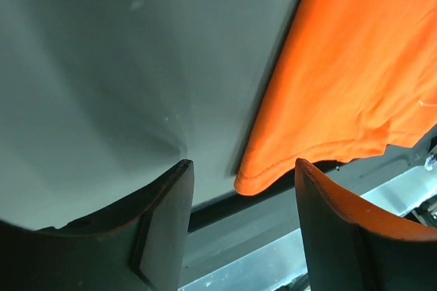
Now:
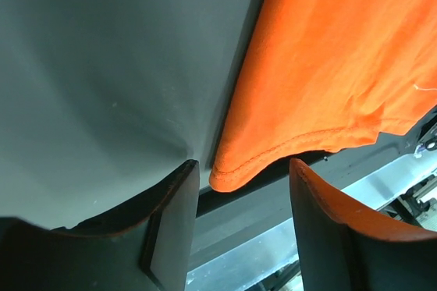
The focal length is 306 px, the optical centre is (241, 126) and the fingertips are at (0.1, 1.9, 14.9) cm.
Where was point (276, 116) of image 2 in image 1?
[294, 128]
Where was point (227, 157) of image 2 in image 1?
[251, 164]
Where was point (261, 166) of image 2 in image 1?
[279, 173]
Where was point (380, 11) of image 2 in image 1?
[384, 40]
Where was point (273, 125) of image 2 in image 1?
[291, 136]
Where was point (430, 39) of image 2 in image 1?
[430, 62]
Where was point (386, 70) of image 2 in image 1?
[392, 89]
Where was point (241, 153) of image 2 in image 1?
[263, 160]
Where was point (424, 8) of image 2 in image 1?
[423, 37]
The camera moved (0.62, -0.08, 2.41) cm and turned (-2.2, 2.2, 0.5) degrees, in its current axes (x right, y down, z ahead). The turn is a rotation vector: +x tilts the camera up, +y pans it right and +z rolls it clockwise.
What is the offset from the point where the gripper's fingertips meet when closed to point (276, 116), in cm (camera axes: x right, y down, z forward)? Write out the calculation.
Match in image 1: (294, 128)
Lens distortion: small
With the camera's turn undone = (294, 128) rotated by (2.2, -2.2, -0.5) degrees = (282, 116)
Shift in x = 282 - 276 = 6 px, too small to triangulate
Estimated depth ≈ 15.0 cm
Right of the camera = (x - centre x) · depth / focal length = (276 - 241) · 15.0 / 306 = 1.7 cm
Down from the camera = (y - centre y) · depth / focal length = (116 - 126) · 15.0 / 306 = -0.5 cm
From the fingertips = (right, down, depth) - fingertips = (1.7, -0.5, 15.0) - (0.1, 1.9, 14.9) = (1.6, -2.4, 0.1) cm
Would the fingertips close on that exact spot? no
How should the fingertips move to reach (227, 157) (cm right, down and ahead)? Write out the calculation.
Match in image 1: (251, 164)
Lens distortion: small
With the camera's turn undone = (251, 164) rotated by (2.2, -2.2, -0.5) degrees = (240, 152)
Shift in x = 240 - 227 = 13 px
Pixels from centre = 240 - 241 = -1 px
Depth = (focal length · move right - pixels from centre · move ahead) / shift = (306 · 0.62 - (-1) · 2.41) / 13 = (189.72 - (-2.41)) / 13 = 192.13 / 13 = 14.8 cm
Right of the camera = (x - centre x) · depth / focal length = (227 - 241) · 14.8 / 306 = -0.7 cm
Down from the camera = (y - centre y) · depth / focal length = (157 - 126) · 14.8 / 306 = 1.5 cm
From the fingertips = (right, down, depth) - fingertips = (-0.7, 1.5, 14.8) - (0.1, 1.9, 14.9) = (-0.8, -0.4, -0.1) cm
Would the fingertips close on that exact spot? yes
